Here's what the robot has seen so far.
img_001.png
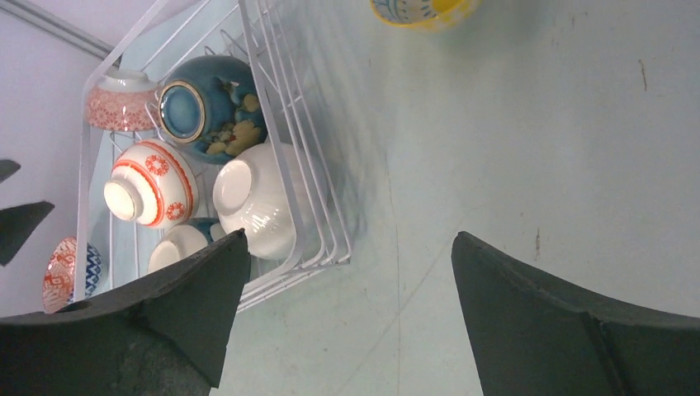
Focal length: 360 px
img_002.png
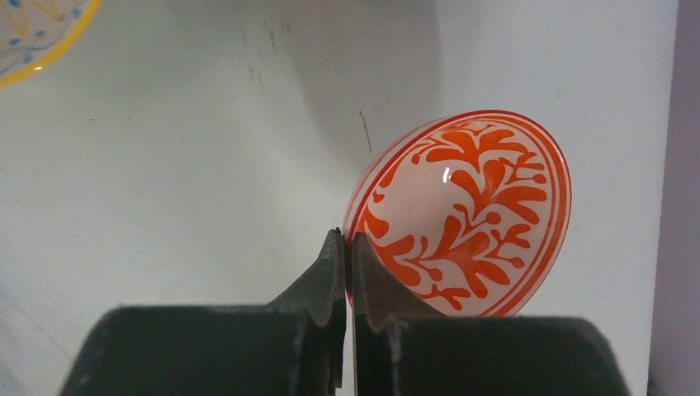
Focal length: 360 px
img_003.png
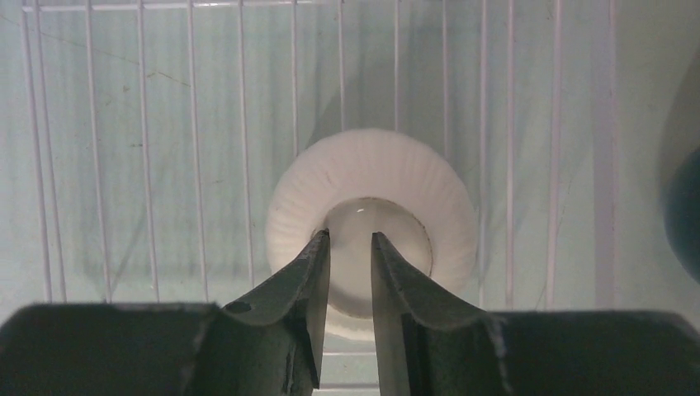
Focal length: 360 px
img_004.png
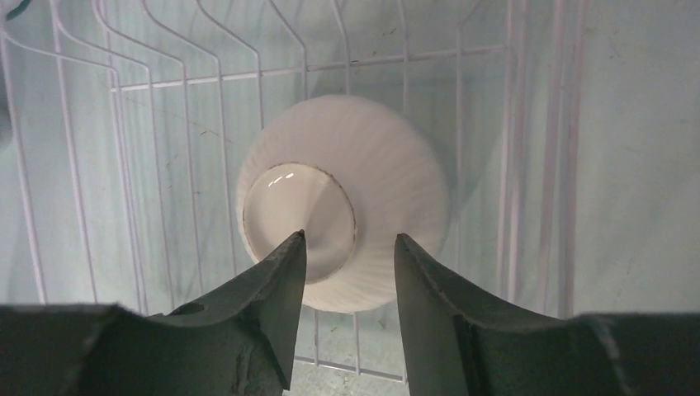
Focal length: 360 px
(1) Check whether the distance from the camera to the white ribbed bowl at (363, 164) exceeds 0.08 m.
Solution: Yes.
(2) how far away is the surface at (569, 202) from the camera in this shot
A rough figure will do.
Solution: 0.20 m.
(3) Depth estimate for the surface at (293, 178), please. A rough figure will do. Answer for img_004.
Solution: 0.15 m.
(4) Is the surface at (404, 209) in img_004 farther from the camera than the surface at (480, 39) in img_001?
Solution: No.
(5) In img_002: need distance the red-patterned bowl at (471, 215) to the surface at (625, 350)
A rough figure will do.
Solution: 0.31 m.
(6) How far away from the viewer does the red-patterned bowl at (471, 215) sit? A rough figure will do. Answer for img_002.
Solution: 0.17 m.
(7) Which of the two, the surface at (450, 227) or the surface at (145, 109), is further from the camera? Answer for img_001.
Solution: The surface at (145, 109).
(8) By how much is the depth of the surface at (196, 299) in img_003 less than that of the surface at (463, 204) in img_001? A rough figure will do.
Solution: 0.05 m.
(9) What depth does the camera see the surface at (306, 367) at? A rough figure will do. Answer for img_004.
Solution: 0.27 m.
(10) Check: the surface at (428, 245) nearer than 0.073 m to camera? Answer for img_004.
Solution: No.
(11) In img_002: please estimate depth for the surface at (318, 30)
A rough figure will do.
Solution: 0.19 m.
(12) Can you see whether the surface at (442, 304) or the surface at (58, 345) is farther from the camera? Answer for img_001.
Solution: The surface at (442, 304).
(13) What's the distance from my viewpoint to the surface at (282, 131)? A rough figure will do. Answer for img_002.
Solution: 0.20 m.
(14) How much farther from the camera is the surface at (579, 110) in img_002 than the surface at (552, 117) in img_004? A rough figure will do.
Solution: 0.06 m.
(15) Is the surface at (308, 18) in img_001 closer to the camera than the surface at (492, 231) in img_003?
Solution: No.
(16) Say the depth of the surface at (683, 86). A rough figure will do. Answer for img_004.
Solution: 0.17 m.
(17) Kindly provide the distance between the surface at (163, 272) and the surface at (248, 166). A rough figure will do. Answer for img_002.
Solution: 0.08 m.
